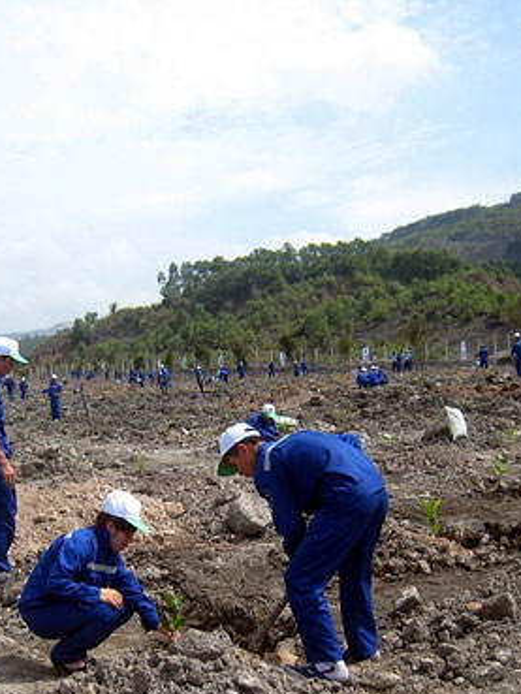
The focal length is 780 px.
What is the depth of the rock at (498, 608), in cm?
436.3
